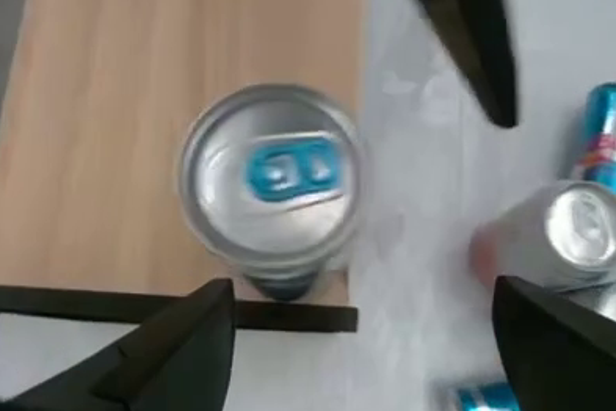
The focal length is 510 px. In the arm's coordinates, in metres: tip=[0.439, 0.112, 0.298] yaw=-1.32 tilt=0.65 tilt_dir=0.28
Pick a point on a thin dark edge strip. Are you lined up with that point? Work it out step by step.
Thin dark edge strip: at (130, 305)
Where the gripper would land if it went straight down: (338, 357)
Gap right in the image ≈ -0.096 m
Gap up in the image ≈ 0.016 m
Image right, in the arm's axes = (cos(yaw), sin(yaw)) = (cos(-1.32), sin(-1.32)) = (0.248, -0.969)
Image up, in the arm's axes = (-sin(yaw), cos(yaw)) = (0.969, 0.248)
Move = gap right × image right + gap up × image up = -0.096 × (0.248, -0.969) + 0.016 × (0.969, 0.248) = (-0.008, 0.097) m
Goal = tip + move = (0.439, 0.112) + (-0.008, 0.097) = (0.431, 0.209) m
Length of the move = √((-0.008)² + 0.097²) = 0.097 m
Lined up (within 0.02 m)? 0.097 ≥ 0.02, so no
